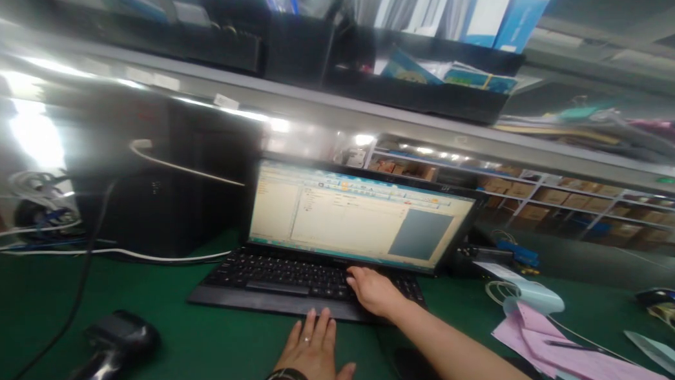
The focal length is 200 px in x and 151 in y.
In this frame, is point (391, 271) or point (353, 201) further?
point (391, 271)

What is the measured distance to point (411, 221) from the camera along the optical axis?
22.03 inches

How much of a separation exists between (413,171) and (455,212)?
5.04 meters

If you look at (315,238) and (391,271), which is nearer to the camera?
(315,238)

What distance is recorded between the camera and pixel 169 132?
1.115 ft

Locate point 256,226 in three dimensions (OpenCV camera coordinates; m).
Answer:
(-0.166, 0.101, 0.427)

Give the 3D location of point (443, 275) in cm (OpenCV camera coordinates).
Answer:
(30.0, 32.3, 54.6)

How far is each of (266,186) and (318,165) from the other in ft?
0.37

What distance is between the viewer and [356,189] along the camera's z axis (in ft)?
1.27

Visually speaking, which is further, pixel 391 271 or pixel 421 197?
pixel 391 271

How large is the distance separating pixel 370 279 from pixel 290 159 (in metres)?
0.33

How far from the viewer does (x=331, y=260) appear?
46.5 centimetres

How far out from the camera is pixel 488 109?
0.28 metres

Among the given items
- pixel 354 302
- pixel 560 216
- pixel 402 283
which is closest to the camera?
pixel 354 302

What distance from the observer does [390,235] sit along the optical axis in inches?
16.25

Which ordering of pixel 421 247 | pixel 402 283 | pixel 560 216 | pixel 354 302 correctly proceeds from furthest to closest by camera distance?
1. pixel 560 216
2. pixel 421 247
3. pixel 402 283
4. pixel 354 302

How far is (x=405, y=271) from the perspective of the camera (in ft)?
1.58

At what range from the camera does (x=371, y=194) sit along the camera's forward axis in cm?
38.6

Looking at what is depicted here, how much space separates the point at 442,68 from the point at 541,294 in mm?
600

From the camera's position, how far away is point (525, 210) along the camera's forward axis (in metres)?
5.22

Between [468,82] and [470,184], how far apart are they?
2.476 feet

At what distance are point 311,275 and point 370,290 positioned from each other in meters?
0.14

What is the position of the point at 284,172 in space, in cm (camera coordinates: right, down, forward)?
(-9.8, -4.2, 38.8)
